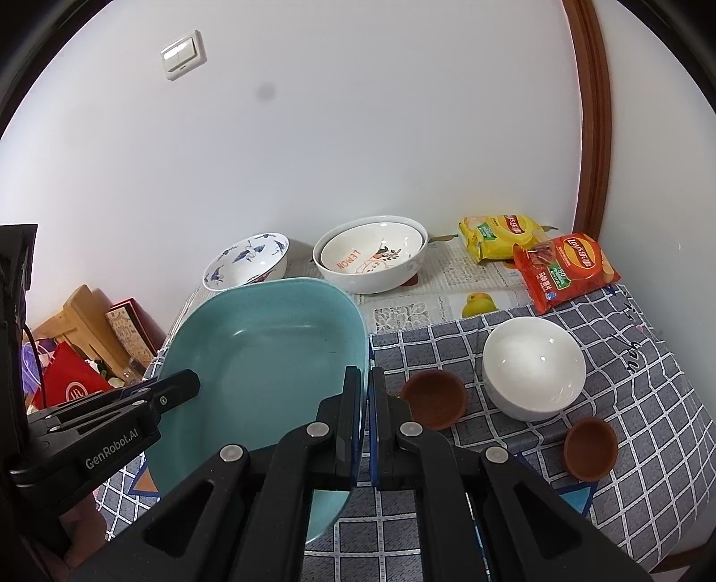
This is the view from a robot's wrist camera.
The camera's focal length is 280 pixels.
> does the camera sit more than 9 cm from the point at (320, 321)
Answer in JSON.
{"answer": true}
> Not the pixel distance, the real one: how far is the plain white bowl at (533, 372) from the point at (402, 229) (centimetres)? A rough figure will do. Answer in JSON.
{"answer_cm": 34}
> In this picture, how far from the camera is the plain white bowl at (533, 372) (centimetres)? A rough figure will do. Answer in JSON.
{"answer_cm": 27}
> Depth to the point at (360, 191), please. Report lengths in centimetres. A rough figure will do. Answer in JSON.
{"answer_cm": 51}
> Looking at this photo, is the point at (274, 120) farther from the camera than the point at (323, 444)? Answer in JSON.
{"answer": true}
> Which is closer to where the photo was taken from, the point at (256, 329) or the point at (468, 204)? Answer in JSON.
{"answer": "point at (256, 329)"}
